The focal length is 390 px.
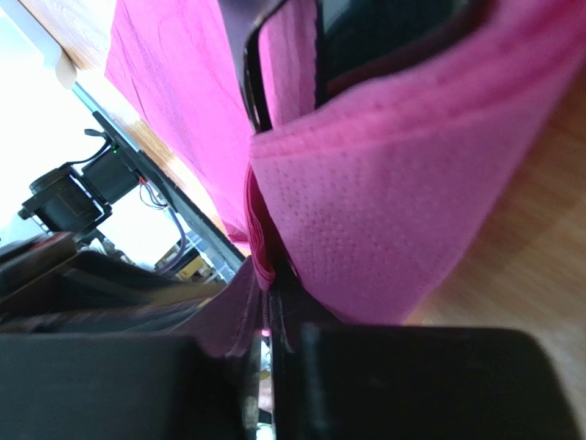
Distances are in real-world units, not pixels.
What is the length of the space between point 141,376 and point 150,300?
15.0 cm

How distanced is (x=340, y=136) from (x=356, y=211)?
0.015 meters

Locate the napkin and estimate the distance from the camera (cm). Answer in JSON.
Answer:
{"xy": [365, 201], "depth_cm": 6.6}

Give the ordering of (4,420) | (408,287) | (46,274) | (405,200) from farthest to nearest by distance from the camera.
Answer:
(46,274)
(408,287)
(405,200)
(4,420)

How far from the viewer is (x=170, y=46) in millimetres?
110

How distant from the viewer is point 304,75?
6.3 cm

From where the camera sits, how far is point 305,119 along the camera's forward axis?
6.6 centimetres

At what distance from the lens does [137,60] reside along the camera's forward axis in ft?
0.470

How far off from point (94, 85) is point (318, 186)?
366 millimetres

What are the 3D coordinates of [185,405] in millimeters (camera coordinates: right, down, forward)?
(-12, 20, 42)

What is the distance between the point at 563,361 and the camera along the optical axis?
3.4 centimetres

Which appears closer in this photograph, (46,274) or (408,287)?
(408,287)

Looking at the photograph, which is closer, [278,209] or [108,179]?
[278,209]

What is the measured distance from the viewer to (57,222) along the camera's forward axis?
0.457 metres

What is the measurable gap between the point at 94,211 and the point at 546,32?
1.744 ft

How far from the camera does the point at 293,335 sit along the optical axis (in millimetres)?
75

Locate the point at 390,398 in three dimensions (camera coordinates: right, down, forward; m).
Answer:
(0.008, 0.014, 0.031)

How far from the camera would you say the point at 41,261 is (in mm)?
172
